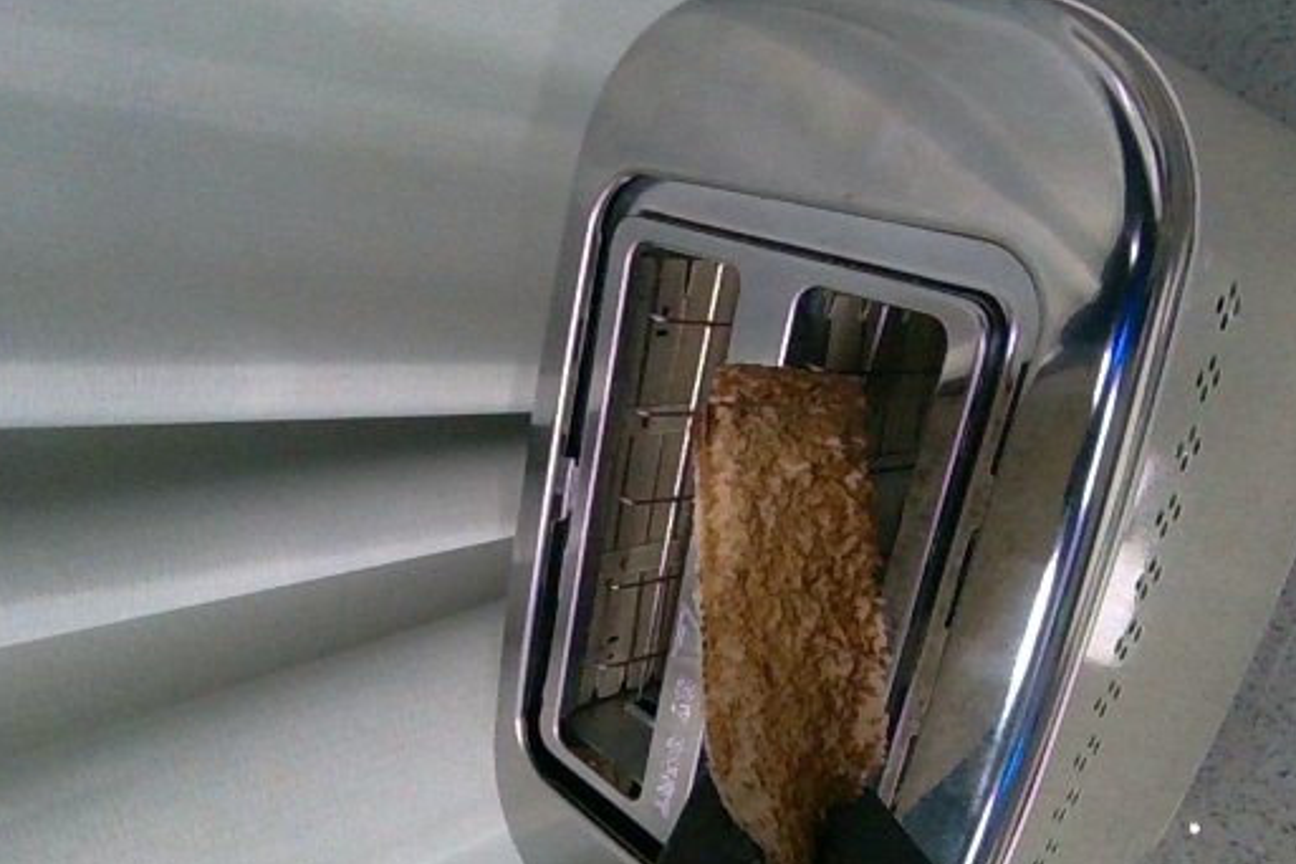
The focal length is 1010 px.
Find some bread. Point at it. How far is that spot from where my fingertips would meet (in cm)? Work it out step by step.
Where the fingertips would meet: at (739, 753), depth ≈ 10.0 cm
Bread: at (792, 605), depth ≈ 8.5 cm
Ahead = object depth - fingertip depth = 8.5 - 10.0 = -1.5 cm
Right of the fingertips ≈ 0.3 cm
Down from the fingertips ≈ -1.6 cm
Total distance = sqrt(ahead^2 + right^2 + down^2) = sqrt((-1.5)^2 + 0.3^2 + (-1.6)^2) = 2.2 cm
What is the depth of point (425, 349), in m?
0.327
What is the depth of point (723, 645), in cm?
8.5
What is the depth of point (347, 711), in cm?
34.4
